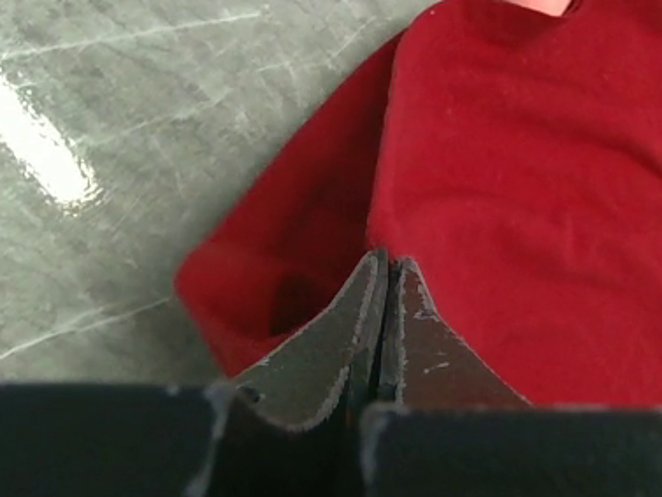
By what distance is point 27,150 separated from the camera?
267mm

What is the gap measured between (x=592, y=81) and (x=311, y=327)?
1.172 ft

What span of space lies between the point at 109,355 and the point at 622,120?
321 mm

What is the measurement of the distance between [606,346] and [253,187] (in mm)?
253

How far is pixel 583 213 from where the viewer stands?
404mm

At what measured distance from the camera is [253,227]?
0.29m

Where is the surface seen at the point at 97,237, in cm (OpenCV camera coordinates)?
(-8.9, -0.5, 28.0)

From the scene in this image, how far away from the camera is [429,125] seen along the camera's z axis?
13.61 inches

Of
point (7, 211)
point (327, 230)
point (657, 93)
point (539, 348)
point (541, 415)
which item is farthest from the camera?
point (657, 93)

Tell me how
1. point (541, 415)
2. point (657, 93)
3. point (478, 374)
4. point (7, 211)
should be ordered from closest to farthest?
point (541, 415), point (478, 374), point (7, 211), point (657, 93)

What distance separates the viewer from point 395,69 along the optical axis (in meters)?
0.32

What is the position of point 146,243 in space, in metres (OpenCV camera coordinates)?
(-0.073, -0.003, 0.289)

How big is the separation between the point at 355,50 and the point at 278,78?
0.147 ft

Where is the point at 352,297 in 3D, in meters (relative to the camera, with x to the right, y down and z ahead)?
(0.004, 0.008, 0.116)

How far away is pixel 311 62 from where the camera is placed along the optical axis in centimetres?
32.1

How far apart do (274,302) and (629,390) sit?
26.2 centimetres

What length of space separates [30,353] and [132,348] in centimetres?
3.6

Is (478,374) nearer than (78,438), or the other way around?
(78,438)

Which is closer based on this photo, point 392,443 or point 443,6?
point 392,443

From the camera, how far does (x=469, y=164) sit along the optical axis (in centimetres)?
36.1

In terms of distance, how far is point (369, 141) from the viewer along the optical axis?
32.3 centimetres

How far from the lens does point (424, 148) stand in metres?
0.34

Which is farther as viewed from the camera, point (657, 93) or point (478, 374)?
point (657, 93)
